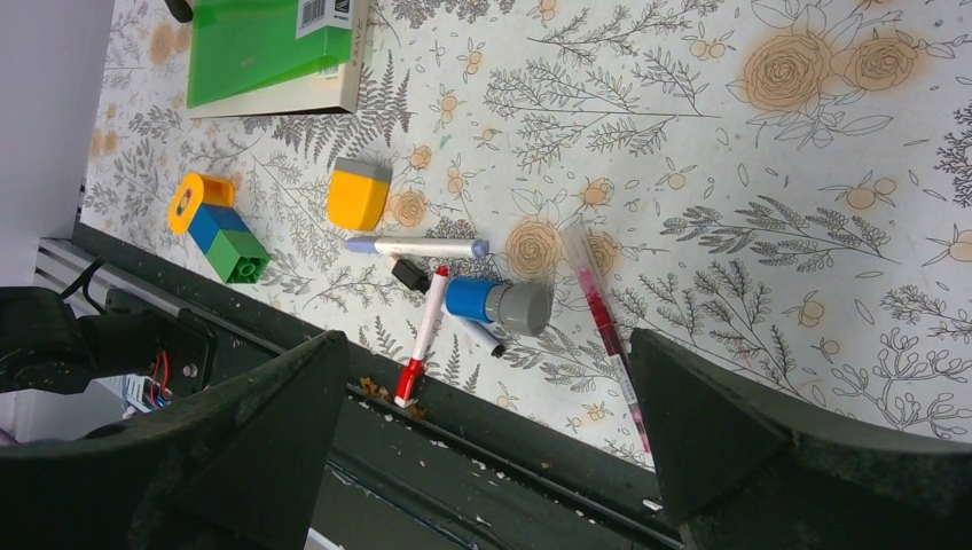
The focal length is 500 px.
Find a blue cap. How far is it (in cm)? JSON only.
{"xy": [467, 291], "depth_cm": 32.2}
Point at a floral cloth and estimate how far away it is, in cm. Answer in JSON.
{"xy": [741, 131], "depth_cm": 27.2}
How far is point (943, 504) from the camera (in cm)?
4.9
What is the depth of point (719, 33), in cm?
27.8
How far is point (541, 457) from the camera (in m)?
0.329
